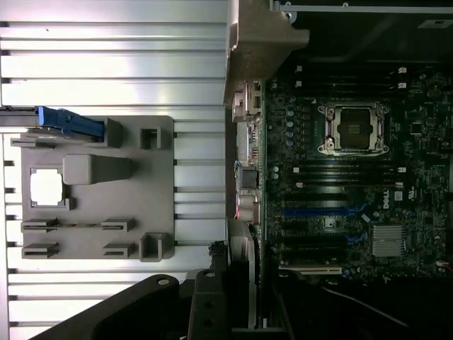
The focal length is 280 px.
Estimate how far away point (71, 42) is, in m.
0.401
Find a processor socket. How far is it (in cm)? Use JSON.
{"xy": [354, 124], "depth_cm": 38.9}
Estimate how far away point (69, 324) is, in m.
0.076
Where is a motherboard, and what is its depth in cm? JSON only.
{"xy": [357, 149], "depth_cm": 39.0}
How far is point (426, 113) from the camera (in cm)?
39.4
